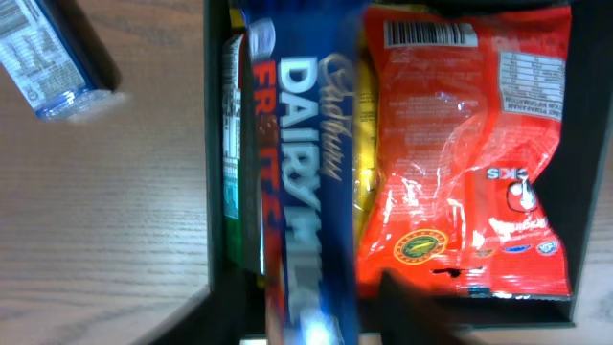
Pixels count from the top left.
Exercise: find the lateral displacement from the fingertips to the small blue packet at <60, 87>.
For the small blue packet at <60, 87>: 14.1 cm to the left.

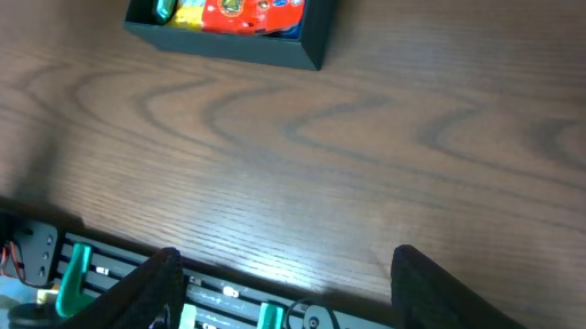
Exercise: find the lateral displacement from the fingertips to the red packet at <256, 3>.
For the red packet at <256, 3>: 2.7 cm to the left.

